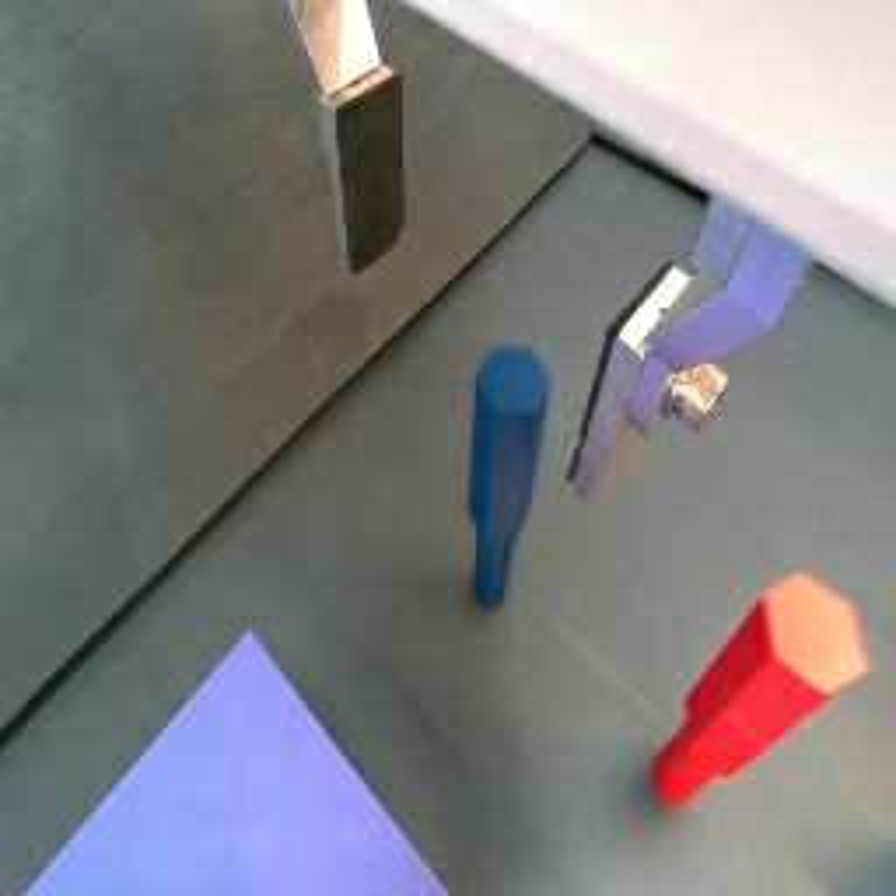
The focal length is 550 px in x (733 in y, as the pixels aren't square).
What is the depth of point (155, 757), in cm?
15.6
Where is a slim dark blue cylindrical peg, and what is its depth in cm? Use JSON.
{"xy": [512, 383], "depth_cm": 16.1}
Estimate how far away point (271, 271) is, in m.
0.264
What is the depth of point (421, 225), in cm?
31.3
